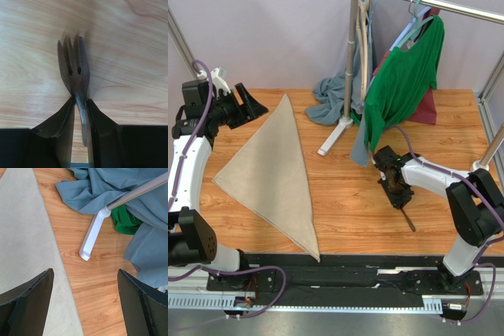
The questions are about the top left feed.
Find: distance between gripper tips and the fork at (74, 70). Close to 1.6 inches.
